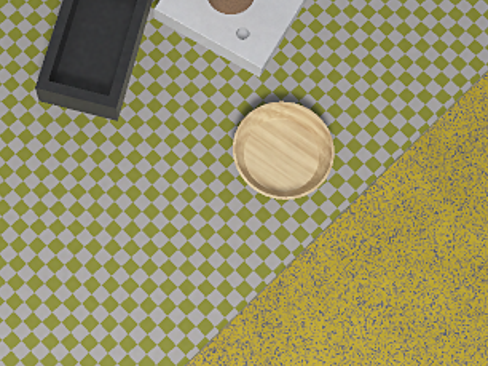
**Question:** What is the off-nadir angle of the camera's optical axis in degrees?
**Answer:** 15°

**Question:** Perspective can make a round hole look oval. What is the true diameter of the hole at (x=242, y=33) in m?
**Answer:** 0.009 metres

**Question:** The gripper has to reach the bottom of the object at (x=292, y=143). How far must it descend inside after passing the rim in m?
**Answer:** 0.012 metres

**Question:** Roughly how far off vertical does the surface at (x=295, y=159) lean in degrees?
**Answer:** 90°

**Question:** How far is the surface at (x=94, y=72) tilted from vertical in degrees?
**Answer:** 90°

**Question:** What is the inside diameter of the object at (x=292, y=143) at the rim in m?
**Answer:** 0.063 metres

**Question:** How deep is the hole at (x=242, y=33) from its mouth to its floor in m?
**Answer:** 0.006 metres

